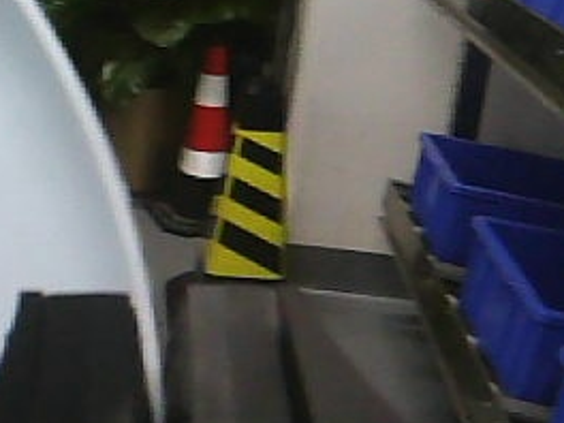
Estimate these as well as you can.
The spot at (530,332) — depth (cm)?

Approximately 163.5 cm

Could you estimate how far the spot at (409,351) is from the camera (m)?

Approximately 2.414 m

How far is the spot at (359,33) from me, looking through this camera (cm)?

Approximately 241.5 cm

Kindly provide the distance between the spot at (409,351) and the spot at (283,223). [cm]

Approximately 38.3 cm

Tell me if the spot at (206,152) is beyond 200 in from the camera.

No

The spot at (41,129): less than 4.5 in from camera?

No

